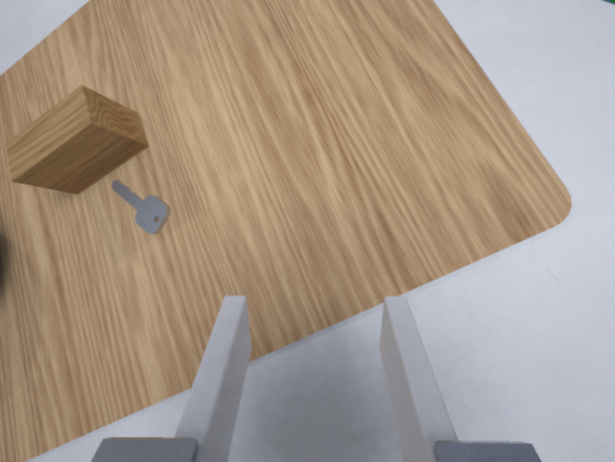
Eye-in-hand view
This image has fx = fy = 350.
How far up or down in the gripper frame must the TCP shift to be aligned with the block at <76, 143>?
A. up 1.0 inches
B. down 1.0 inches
A

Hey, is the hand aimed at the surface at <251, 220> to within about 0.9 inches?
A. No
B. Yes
A

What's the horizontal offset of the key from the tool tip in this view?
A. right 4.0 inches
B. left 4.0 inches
B

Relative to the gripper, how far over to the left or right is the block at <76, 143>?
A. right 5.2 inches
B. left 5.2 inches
B

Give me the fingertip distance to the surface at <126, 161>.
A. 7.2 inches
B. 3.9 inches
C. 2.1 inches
A

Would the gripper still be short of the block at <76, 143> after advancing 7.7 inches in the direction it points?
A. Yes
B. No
B

